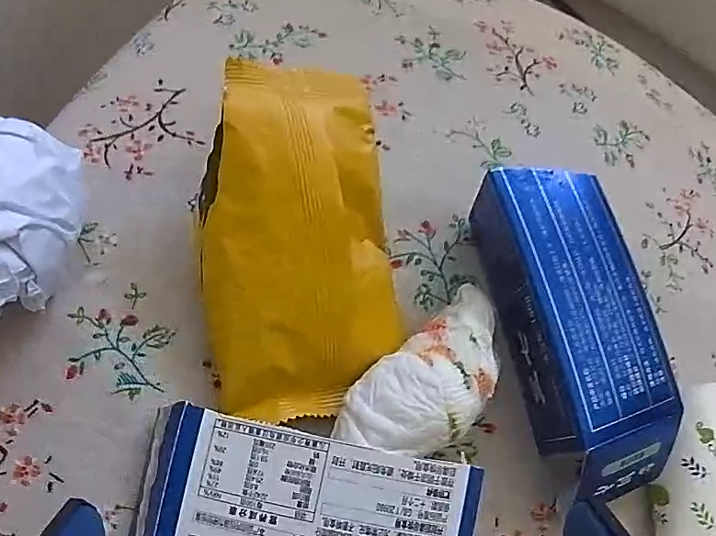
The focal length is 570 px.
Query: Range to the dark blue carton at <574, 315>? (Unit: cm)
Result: 19.2 cm.
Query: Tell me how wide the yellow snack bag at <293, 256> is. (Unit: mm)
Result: 66 mm.
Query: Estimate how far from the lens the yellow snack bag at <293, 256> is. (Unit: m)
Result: 0.185 m.
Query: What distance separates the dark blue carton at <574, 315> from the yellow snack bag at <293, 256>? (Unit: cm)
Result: 10.2 cm.
